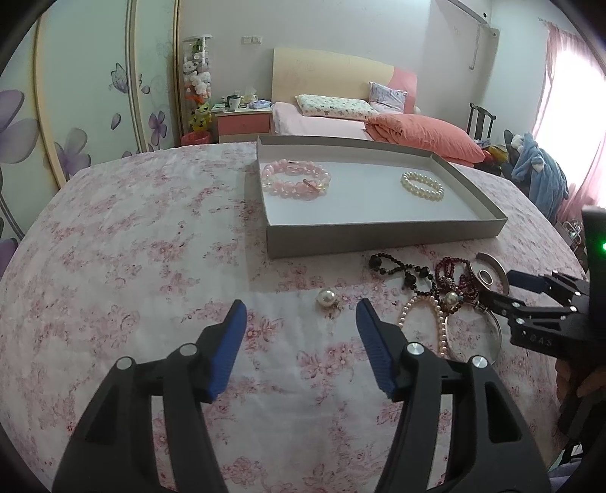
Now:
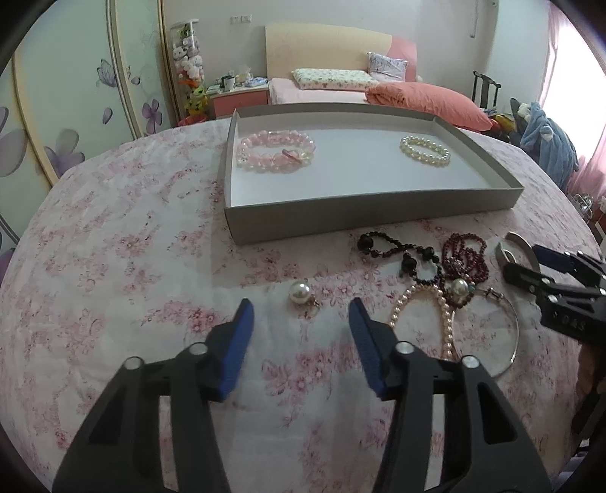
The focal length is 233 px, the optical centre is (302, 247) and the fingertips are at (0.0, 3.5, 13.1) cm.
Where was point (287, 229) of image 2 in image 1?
[314, 248]
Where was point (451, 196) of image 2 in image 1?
[444, 226]
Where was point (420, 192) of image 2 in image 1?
[418, 222]
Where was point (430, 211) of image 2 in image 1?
[426, 238]
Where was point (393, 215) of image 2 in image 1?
[395, 241]
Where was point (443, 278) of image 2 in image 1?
[438, 291]
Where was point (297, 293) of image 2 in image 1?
[324, 298]
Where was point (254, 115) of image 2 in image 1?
[274, 144]
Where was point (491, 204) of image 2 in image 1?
[478, 233]
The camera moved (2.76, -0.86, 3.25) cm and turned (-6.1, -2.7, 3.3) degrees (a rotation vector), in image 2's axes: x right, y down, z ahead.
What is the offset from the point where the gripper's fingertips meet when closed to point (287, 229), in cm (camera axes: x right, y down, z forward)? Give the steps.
In image 1: (314, 248)
Lens distortion: small
Corrected for the turn = (314, 248) rotated by (6.1, 2.7, -3.3) degrees = (324, 222)
Shift in x = 324 - 287 = 37 px
Pixels from centre = 324 - 302 = 22 px
Depth = (focal length * move right - pixels from centre * move ahead) / shift = (233 * 2.76 - 22 * 3.25) / 37 = (643.08 - 71.5) / 37 = 571.58 / 37 = 15.4 cm
Right of the camera = (x - centre x) * depth / focal length = (287 - 302) * 15.4 / 233 = -1.0 cm
Down from the camera = (y - centre y) * depth / focal length = (229 - 247) * 15.4 / 233 = -1.2 cm
Offset = (right, down, depth) - fingertips = (-1.0, -1.2, 15.4) - (0.0, 3.5, 13.1) = (-1.0, -4.7, 2.3) cm
Would closing now pinch that exact spot? no
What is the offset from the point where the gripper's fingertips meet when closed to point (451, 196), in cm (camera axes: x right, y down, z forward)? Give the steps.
In image 1: (444, 226)
Lens distortion: too large to triangulate
Estimated depth: about 15.9 cm
Right of the camera: about 12.2 cm
Down from the camera: about -4.2 cm
Offset = (right, down, depth) - fingertips = (12.2, -4.2, 15.9) - (0.0, 3.5, 13.1) = (12.2, -7.7, 2.8) cm
Would closing now pinch that exact spot? no
